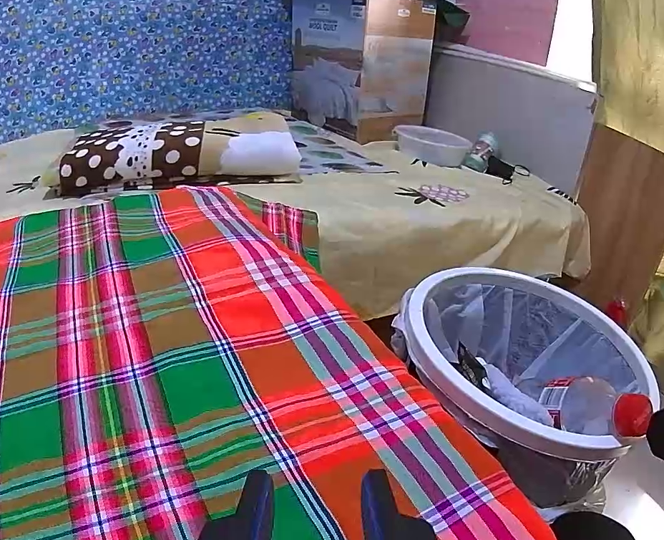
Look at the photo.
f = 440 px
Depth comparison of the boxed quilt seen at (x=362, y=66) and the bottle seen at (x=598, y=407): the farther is the boxed quilt.
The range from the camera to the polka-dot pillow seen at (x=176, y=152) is 77.7 centimetres.
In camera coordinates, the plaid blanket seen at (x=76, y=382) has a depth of 23.2 centimetres.
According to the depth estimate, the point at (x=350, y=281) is 74.5 centimetres from the camera.
